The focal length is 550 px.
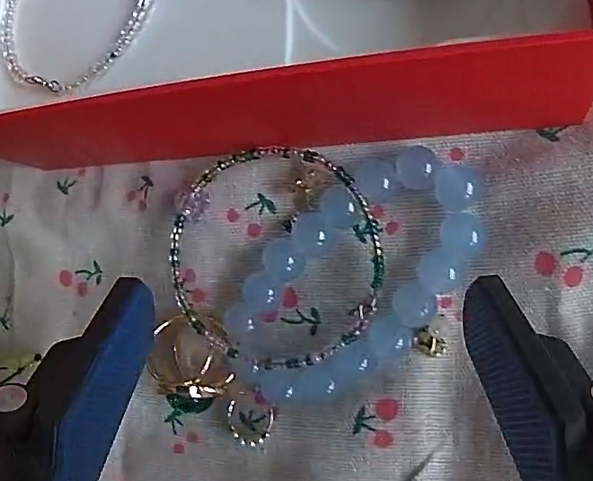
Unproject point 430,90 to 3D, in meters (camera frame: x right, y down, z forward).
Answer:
(0.026, -0.029, 0.102)

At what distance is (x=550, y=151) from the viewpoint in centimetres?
12.8

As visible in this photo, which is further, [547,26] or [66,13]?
[66,13]

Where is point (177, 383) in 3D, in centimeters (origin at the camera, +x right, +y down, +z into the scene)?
(-3.5, 4.3, 15.6)

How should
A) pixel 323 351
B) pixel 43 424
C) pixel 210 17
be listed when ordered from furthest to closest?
1. pixel 323 351
2. pixel 210 17
3. pixel 43 424

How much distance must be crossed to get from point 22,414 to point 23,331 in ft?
0.422

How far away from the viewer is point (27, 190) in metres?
0.188

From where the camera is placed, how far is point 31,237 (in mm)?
187

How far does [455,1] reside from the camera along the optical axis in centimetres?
10.4

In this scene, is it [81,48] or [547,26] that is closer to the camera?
[547,26]

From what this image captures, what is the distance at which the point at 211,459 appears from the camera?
16.1 cm

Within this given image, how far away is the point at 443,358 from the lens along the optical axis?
0.140 metres

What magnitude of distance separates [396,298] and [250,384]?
0.050 m

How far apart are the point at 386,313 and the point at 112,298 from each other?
7.2 cm

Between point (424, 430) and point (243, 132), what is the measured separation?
91 millimetres

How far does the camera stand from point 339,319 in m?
0.151

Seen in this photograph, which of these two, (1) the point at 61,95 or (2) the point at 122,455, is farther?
(2) the point at 122,455

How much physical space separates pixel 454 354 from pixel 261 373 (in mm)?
54

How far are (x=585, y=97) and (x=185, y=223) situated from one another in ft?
0.382

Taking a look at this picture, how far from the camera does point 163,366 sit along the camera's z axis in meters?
0.164

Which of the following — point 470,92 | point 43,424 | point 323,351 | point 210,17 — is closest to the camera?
point 43,424

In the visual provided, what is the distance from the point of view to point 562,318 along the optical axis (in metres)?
0.127

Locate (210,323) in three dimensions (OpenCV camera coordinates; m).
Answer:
(-0.026, 0.025, 0.164)
